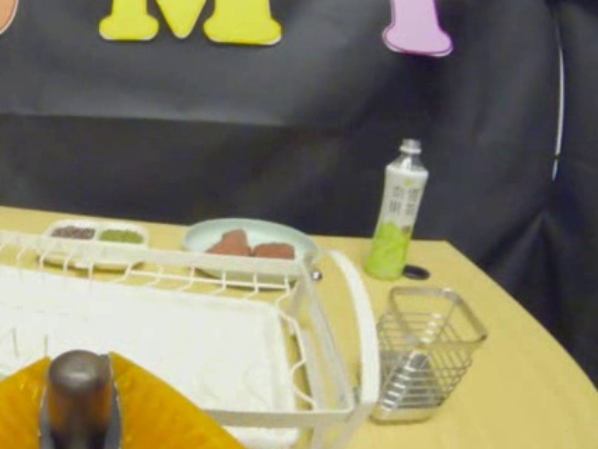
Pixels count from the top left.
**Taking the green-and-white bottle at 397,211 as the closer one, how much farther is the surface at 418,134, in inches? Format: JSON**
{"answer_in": 11.0}

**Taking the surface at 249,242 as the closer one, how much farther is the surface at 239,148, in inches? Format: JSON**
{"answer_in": 4.3}

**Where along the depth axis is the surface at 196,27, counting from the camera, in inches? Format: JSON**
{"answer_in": 29.2}

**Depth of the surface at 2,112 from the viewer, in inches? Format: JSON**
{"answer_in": 27.3}

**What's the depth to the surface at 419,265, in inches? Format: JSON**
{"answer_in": 29.7}

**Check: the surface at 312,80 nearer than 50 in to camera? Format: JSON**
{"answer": true}

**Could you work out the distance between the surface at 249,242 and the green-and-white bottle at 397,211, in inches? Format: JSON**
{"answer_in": 9.7}

